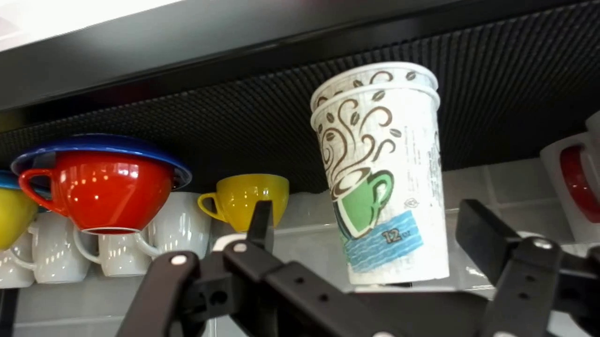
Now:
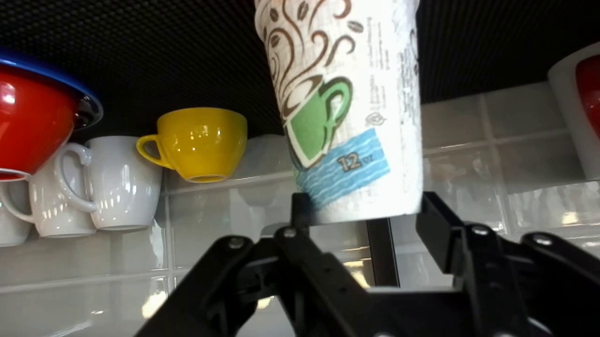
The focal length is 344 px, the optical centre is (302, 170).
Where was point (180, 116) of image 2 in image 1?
[238, 179]
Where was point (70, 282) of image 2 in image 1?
[119, 316]
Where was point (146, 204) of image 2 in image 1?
[198, 249]
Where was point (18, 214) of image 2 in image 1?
[88, 255]
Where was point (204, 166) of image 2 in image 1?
hidden
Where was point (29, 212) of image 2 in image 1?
[97, 254]
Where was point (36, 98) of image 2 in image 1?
[152, 175]
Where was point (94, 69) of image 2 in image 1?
[188, 150]
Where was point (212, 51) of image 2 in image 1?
[278, 140]
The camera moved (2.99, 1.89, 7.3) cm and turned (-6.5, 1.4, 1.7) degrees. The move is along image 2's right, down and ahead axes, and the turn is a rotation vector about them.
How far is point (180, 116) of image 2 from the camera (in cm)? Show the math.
Match in image 1: (238, 179)
Lens distortion: small
Without the rotation = (238, 179) rotated by (6.5, -1.4, -1.7) degrees = (229, 142)
Disparity in x = 229 - 180 = 49 px
Pixels from centre = 229 - 302 = -73 px
Depth = (focal length × move right - pixels from centre × move ahead) / disparity = (344 × 2.99 - (-73) × 7.3) / 49 = (1028.56 - (-532.9)) / 49 = 1561.46 / 49 = 31.9 cm
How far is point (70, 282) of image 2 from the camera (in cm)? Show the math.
Match in image 1: (119, 316)
Lens distortion: small
Without the rotation = (119, 316) rotated by (6.5, -1.4, -1.7) degrees = (120, 279)
Disparity in x = 120 - 70 = 50 px
Pixels from centre = 120 - 302 = -182 px
Depth = (focal length × move right - pixels from centre × move ahead) / disparity = (344 × 2.99 - (-182) × 7.3) / 50 = (1028.56 - (-1328.6)) / 50 = 2357.16 / 50 = 47.1 cm
